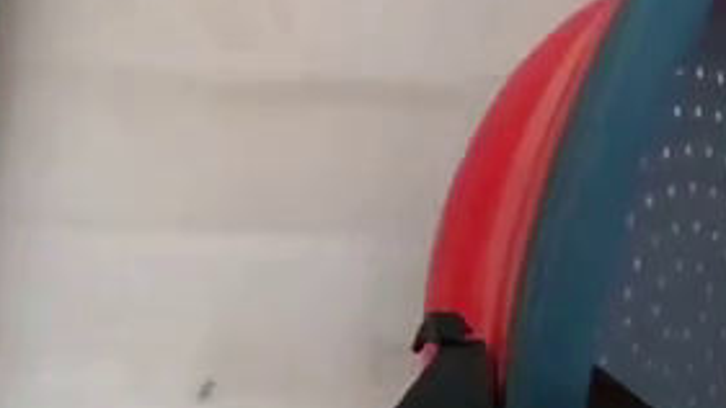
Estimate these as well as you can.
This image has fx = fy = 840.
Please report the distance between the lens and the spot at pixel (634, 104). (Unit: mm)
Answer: 78
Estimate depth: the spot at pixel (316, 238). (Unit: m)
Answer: 0.244
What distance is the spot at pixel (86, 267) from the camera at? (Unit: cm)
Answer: 23.7
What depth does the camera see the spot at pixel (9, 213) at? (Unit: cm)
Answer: 23.9
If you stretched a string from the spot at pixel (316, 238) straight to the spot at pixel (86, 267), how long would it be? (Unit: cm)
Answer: 6.3
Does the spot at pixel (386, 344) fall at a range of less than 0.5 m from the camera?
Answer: yes
